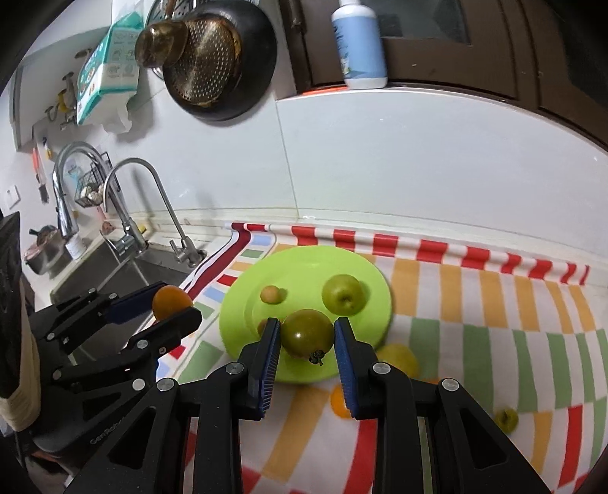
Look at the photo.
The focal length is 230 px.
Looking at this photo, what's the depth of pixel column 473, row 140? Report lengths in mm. Around 213 mm.
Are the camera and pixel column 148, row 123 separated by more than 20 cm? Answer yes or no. Yes.
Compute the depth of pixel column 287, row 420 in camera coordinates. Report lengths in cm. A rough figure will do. Approximately 19 cm.
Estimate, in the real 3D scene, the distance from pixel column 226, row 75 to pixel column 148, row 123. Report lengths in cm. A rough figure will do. Around 30 cm, point to point.
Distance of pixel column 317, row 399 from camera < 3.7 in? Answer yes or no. No.
